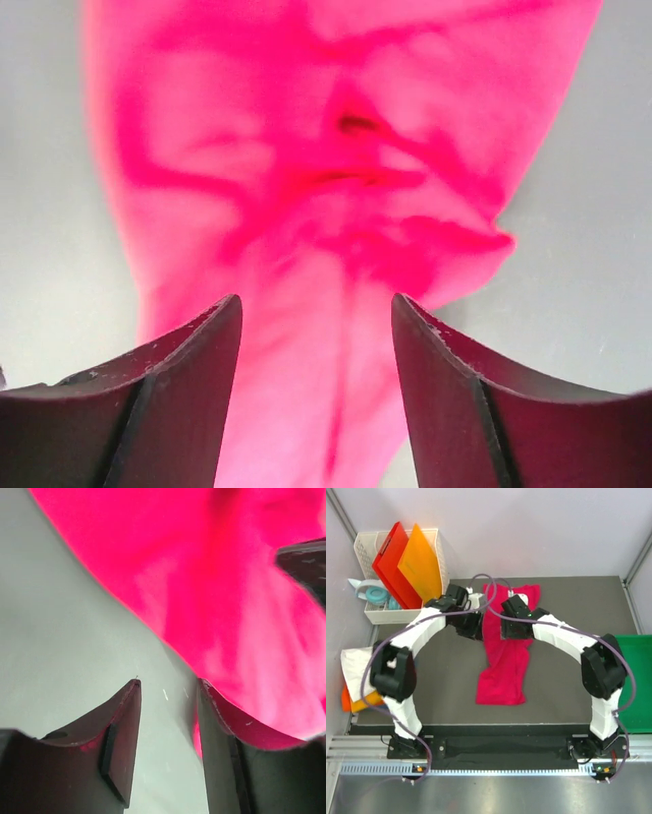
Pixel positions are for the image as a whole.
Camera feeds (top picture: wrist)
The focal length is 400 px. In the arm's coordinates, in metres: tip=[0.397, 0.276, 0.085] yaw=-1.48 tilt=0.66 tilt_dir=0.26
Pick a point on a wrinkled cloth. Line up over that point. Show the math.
Wrinkled cloth: pixel (336, 183)
Spot straight below the gripper: (332, 259)
Offset right in the picture ≈ 0.002 m
Offset up in the picture ≈ 0.039 m
Picture right, in the arm's axes = (cos(yaw), sin(yaw)) = (cos(-1.48), sin(-1.48)) = (0.091, -0.996)
Picture up, in the arm's axes = (-sin(yaw), cos(yaw)) = (0.996, 0.091)
Move = offset right × picture right + offset up × picture up = 0.002 × (0.091, -0.996) + 0.039 × (0.996, 0.091) = (0.039, 0.002) m
New position = tip + move = (0.397, 0.276) + (0.039, 0.002) = (0.436, 0.278) m
Length of the move = √(0.039² + 0.002²) = 0.039 m
Lined up to begin with (within 0.02 m)? 0.039 ≥ 0.02, so no
